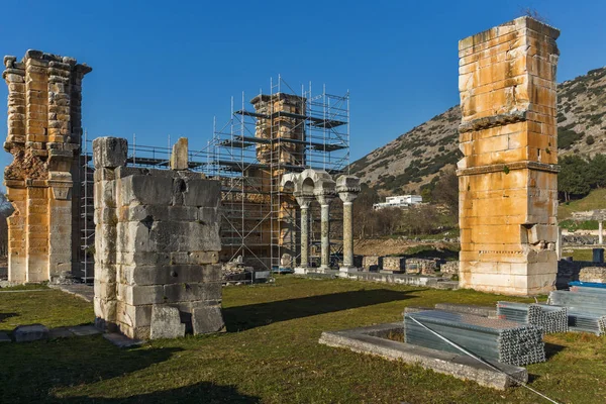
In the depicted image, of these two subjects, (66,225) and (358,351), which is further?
(66,225)

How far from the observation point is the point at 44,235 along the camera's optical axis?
17.9 meters

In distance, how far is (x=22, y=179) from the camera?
17953 mm

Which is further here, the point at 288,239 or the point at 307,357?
the point at 288,239

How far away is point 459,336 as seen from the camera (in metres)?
6.82

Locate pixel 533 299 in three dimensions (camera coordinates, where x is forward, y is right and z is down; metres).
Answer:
(12.52, 5.50, 2.32)

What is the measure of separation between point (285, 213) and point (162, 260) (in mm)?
17610

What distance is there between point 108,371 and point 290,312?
5.40m

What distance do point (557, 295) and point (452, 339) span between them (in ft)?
13.0

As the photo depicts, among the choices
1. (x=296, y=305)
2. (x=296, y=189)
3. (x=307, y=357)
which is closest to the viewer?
(x=307, y=357)

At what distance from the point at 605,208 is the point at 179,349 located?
4878 cm

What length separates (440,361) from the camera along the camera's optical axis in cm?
608

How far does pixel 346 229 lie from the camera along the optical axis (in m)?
21.4

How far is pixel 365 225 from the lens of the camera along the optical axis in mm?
48219

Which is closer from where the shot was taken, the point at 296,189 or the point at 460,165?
the point at 460,165

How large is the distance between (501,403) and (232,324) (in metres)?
5.64

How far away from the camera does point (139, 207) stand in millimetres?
8492

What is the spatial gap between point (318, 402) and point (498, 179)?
34.5 ft

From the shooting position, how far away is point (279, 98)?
26094mm

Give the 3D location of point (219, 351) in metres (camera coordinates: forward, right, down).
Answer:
(7.48, -1.19, 2.13)

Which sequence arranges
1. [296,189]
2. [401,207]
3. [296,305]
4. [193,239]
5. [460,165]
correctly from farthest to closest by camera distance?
[401,207] → [296,189] → [460,165] → [296,305] → [193,239]

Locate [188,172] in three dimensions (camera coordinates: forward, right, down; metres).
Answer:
(9.60, -2.09, -0.54)

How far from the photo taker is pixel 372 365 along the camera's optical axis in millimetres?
6473
